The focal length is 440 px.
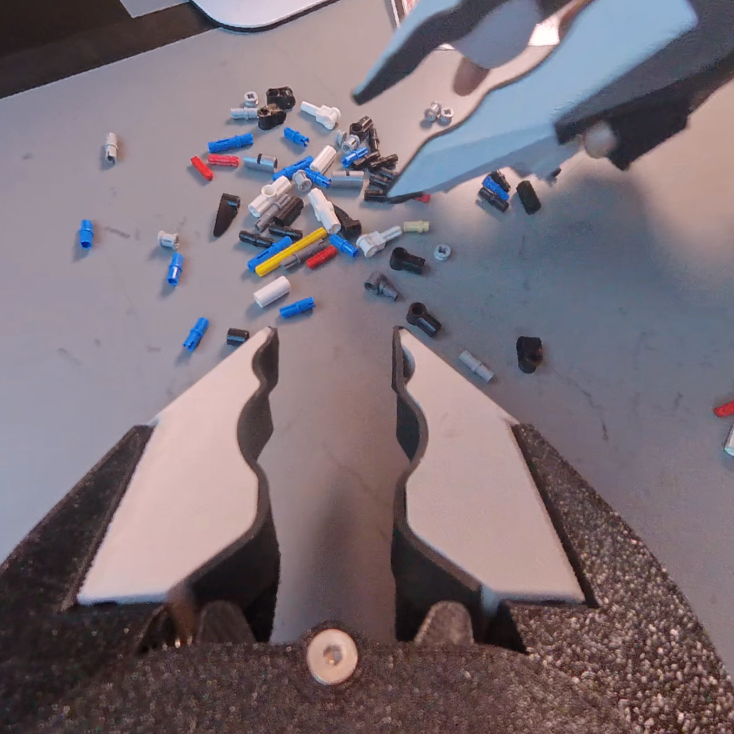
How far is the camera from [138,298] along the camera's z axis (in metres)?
0.191

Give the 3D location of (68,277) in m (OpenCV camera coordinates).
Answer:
(-0.136, -0.040, 0.192)

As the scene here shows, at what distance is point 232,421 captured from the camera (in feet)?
0.305

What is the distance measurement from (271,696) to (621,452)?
0.583 feet

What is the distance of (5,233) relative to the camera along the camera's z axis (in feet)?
0.649

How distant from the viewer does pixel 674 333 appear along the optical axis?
209 mm

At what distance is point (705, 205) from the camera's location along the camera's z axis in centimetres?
24.4

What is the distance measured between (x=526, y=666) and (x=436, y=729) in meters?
0.013

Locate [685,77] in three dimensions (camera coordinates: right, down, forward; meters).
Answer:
(0.089, -0.082, 0.132)

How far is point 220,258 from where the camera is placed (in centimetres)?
20.3

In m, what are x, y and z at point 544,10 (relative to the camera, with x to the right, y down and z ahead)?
(0.070, -0.142, 0.184)

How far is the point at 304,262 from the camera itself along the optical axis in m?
0.206

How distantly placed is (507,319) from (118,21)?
293 millimetres

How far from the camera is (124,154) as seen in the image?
0.223 meters

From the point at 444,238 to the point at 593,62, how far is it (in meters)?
0.090

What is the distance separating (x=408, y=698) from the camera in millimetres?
48

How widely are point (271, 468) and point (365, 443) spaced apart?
0.038m
